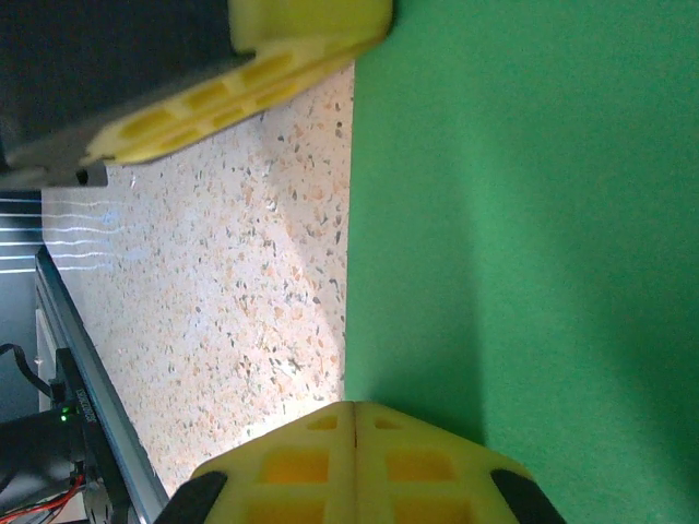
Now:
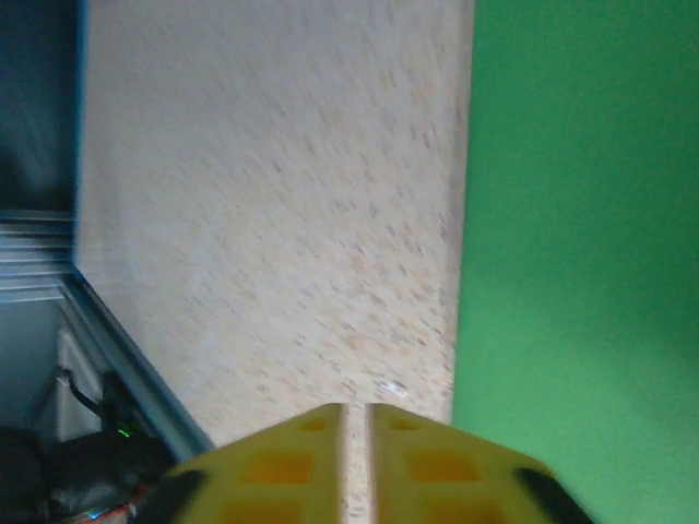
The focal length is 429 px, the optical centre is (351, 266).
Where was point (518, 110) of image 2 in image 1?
out of view
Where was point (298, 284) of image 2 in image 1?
[196, 231]
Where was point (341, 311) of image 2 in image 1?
[233, 263]
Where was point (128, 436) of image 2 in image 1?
[64, 419]
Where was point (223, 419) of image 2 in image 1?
[142, 405]
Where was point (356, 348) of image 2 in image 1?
[249, 313]
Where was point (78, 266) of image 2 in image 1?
[44, 237]
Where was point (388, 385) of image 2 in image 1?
[282, 365]
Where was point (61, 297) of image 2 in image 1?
[34, 270]
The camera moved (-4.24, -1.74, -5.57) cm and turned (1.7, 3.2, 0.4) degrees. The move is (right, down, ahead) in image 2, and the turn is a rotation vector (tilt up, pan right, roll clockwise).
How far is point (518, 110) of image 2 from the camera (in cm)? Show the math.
Same point in image 1: out of view, so can't triangulate
Estimated depth ≈ 13.5 cm
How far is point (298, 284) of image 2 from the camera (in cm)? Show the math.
Same point in image 1: (196, 231)
Lens distortion: small
Corrected for the turn = (196, 231) rotated by (-1.7, -3.2, -0.4) degrees = (168, 244)
Disparity in x = 168 - 298 = -130 px
Pixels from centre = 168 - 351 = -183 px
Depth = (focal length × move right - pixels from centre × move ahead) / disparity = (429 × (-4.24) - (-183) × (-5.57)) / (-130) = (-1818.96 - 1019.31) / (-130) = -2838.27 / (-130) = 21.8 cm
